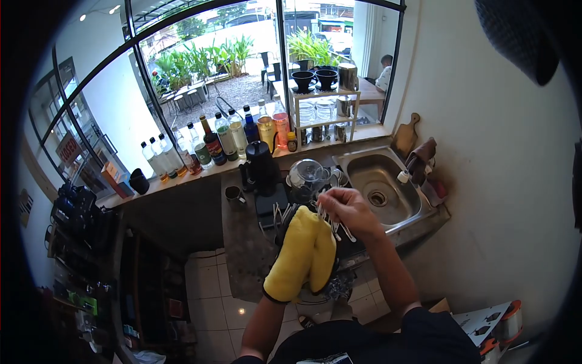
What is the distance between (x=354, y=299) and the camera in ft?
3.80

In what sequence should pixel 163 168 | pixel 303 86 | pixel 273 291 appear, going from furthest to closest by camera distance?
pixel 163 168
pixel 303 86
pixel 273 291

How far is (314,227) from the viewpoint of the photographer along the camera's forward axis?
32.7 centimetres

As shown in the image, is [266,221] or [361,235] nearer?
[361,235]

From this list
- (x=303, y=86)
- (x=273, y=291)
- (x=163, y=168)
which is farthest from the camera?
(x=163, y=168)

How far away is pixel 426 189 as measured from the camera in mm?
758

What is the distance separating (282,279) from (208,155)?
766 mm

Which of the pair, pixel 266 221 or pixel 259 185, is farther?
pixel 259 185

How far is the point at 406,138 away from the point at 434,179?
0.27 m

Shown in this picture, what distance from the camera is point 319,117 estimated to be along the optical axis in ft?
2.84

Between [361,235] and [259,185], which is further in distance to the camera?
[259,185]

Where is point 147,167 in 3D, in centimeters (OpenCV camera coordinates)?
(-228.2, -24.4, 201.7)

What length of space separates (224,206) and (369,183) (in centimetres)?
76.5

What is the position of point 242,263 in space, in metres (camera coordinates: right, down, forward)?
(-0.220, 0.286, 0.612)

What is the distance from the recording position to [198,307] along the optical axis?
1.08 metres

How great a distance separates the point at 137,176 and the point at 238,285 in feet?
2.77

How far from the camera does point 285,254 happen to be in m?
0.32

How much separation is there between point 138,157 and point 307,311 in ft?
9.26

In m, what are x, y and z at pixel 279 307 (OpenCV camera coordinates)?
(-0.048, 0.254, 0.322)

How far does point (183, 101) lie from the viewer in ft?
10.32

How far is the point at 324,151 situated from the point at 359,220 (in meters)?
0.69

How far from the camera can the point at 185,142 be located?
1891 millimetres

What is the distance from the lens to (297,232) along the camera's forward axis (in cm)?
32.6
